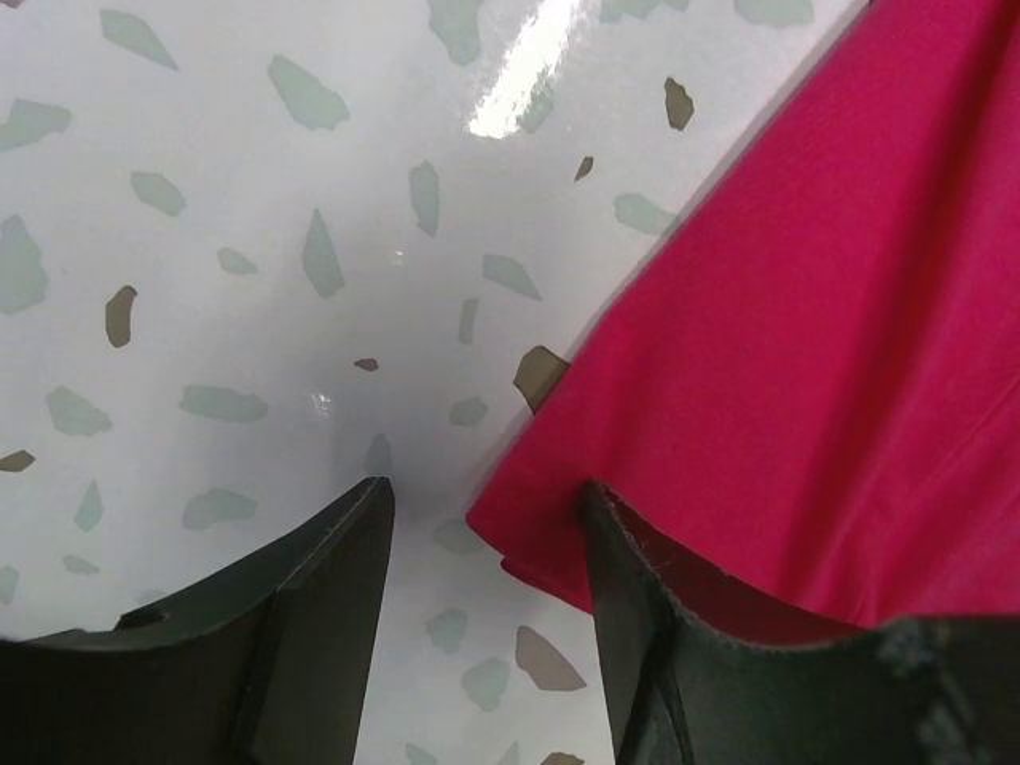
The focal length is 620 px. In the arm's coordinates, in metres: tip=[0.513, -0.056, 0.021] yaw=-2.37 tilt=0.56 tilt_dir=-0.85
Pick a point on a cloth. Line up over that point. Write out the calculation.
Cloth: pixel (794, 394)
Going straight down, the gripper lands at: (486, 484)
Error right in the image ≈ 0.074 m
Error up in the image ≈ 0.022 m
Image right, in the arm's axes = (cos(yaw), sin(yaw)) = (cos(-2.37), sin(-2.37)) = (-0.717, -0.697)
Image up, in the arm's axes = (-sin(yaw), cos(yaw)) = (0.697, -0.717)
Move = error right × image right + error up × image up = 0.074 × (-0.717, -0.697) + 0.022 × (0.697, -0.717) = (-0.038, -0.067) m
Target = tip + move = (0.513, -0.056) + (-0.038, -0.067) = (0.475, -0.123) m
Length of the move = √((-0.038)² + (-0.067)²) = 0.077 m
Lined up before the move (within 0.02 m)? 0.077 ≥ 0.02, so no
